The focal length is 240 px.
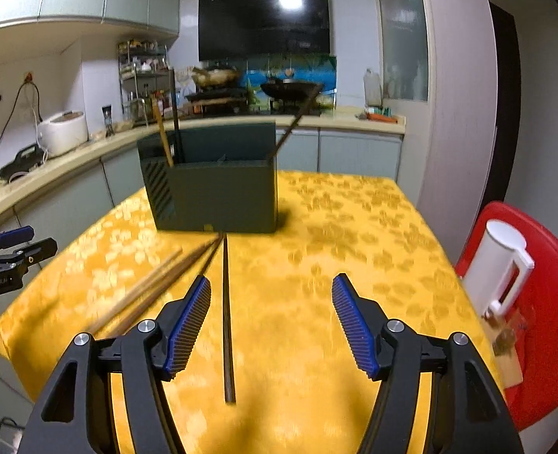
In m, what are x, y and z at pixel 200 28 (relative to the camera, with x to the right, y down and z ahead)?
(-0.502, -1.292, 1.099)

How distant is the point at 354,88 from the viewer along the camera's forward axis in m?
1.303

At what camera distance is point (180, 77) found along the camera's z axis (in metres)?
1.407

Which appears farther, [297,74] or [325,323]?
[297,74]

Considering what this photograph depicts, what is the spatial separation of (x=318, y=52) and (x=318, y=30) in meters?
0.154

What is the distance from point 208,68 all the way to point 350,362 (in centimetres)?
142.6

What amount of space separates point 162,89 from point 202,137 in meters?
1.523

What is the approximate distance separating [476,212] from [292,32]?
1.357 m

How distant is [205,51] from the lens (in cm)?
119.1

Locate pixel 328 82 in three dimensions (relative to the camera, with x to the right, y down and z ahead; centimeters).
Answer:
(32.4, -92.3, 131.4)

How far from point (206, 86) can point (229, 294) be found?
126.3 centimetres

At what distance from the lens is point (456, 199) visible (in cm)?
73.8

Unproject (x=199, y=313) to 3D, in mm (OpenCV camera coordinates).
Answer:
(-35, 39, 98)

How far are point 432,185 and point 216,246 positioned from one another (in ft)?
2.572

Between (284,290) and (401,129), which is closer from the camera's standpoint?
(284,290)

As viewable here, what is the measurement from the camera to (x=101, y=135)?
37.32 inches

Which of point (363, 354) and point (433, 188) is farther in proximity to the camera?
point (433, 188)

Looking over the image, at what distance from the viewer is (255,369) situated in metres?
0.183

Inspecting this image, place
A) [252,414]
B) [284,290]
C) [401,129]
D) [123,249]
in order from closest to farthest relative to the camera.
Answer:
[252,414], [284,290], [123,249], [401,129]

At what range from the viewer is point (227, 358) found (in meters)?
0.190

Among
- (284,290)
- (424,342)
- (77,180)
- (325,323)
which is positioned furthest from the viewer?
(77,180)

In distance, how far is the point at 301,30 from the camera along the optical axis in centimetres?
105.8

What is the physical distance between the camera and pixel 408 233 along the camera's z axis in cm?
36.2
